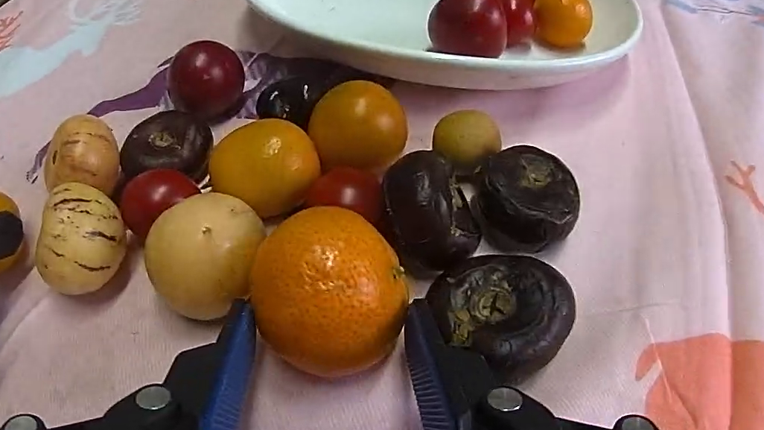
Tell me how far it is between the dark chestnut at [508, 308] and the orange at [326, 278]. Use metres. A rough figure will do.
0.06 meters
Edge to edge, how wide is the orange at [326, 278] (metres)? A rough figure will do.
0.04 meters
